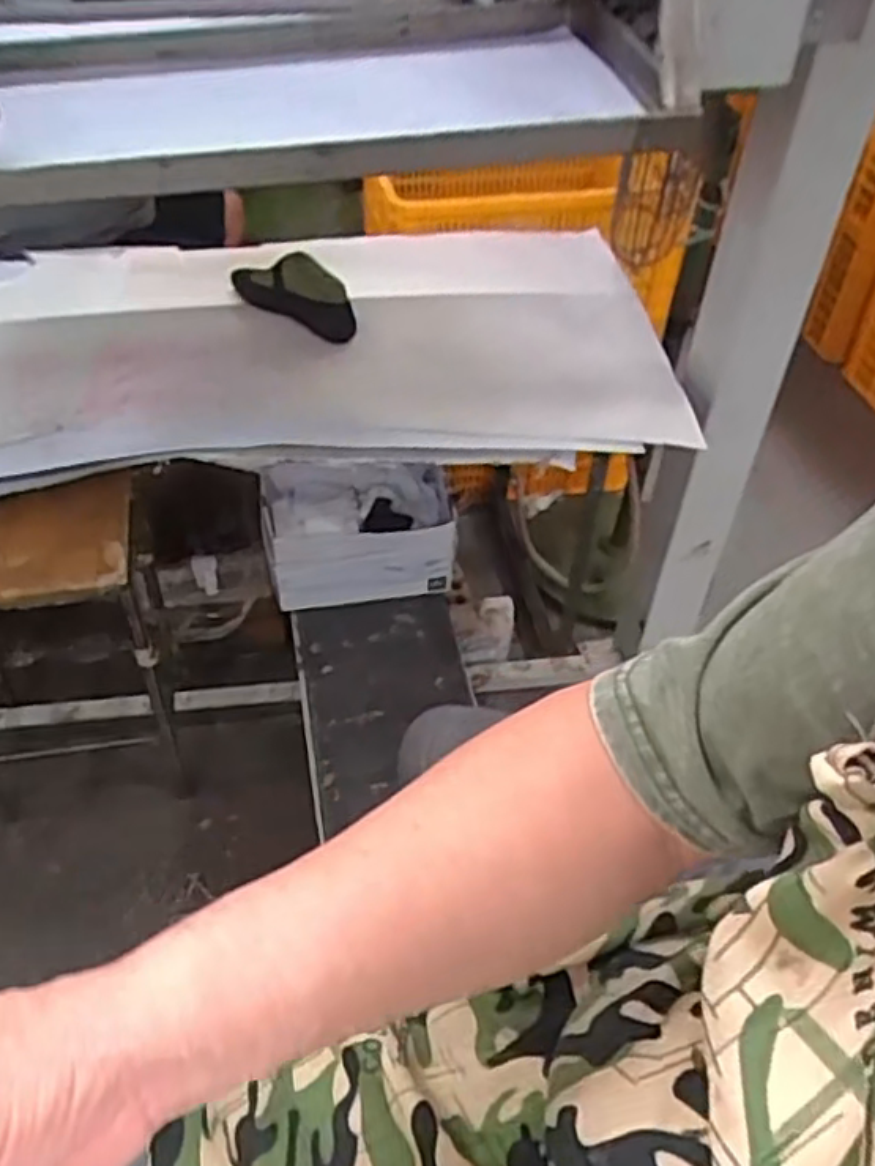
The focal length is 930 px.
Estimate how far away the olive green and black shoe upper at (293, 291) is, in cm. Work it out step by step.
Edge pixels: (230, 274), (356, 333)
True span ≈ 19.8 cm
Span in pixels = √((356 - 230)² + (333 - 274)²) = 139 px
Depth = focal length · true span / span in pixels = 930 · 19.8 / 139 = 132.5 cm
